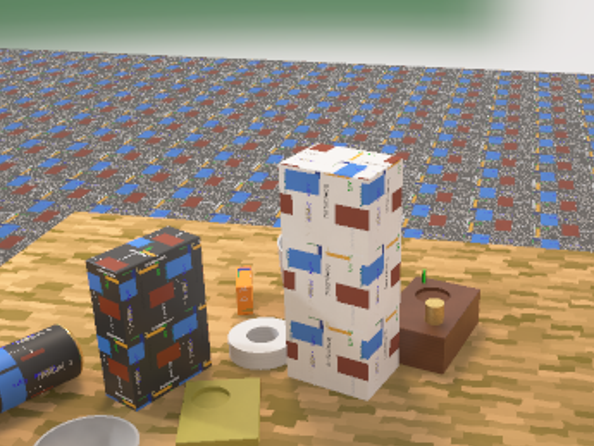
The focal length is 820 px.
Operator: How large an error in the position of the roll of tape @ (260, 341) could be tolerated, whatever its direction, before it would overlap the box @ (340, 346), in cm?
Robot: 1.2 cm.
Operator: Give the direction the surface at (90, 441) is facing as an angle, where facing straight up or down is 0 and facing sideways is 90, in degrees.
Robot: 43°.
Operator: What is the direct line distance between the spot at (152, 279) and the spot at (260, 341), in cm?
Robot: 16.6 cm.
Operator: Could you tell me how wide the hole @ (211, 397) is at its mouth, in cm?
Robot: 3.4 cm.
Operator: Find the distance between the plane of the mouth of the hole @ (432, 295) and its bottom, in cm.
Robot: 0.5 cm.
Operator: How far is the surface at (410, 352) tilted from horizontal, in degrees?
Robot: 90°.
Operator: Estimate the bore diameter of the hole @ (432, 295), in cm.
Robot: 3.6 cm.
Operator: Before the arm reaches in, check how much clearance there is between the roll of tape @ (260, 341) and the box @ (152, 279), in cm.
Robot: 2.1 cm.
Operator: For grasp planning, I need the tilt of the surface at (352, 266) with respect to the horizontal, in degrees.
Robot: 90°.
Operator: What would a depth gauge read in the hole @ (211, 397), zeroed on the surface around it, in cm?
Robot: 0.5 cm.
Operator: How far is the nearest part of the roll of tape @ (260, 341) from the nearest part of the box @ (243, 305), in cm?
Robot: 4.2 cm.
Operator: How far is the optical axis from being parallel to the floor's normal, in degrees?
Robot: 67°.
